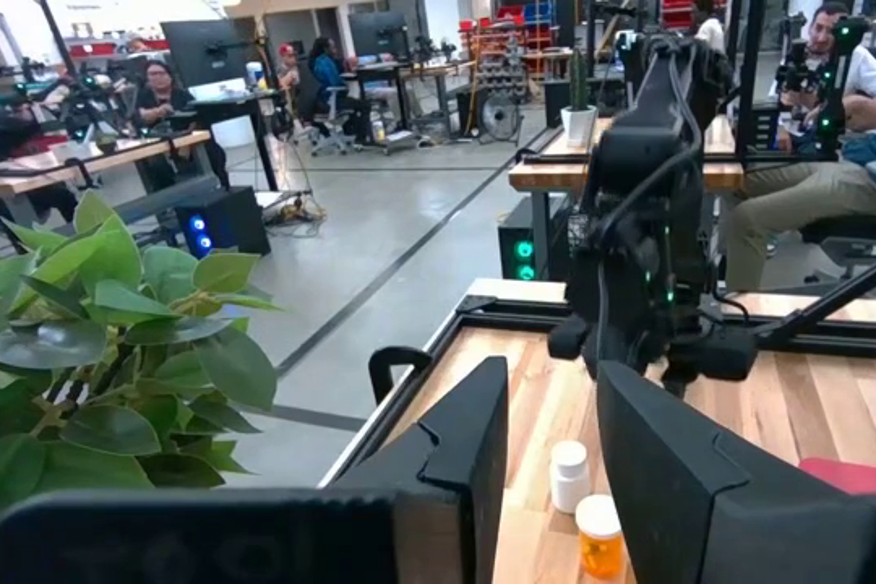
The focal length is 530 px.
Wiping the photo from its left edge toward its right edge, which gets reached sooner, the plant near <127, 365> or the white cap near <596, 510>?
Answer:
the plant
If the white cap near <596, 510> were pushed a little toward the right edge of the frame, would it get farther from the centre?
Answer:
yes
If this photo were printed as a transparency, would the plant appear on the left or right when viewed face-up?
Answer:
left
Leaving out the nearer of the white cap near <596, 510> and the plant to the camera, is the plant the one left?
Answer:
no
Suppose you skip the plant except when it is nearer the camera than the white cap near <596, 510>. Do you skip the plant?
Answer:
no
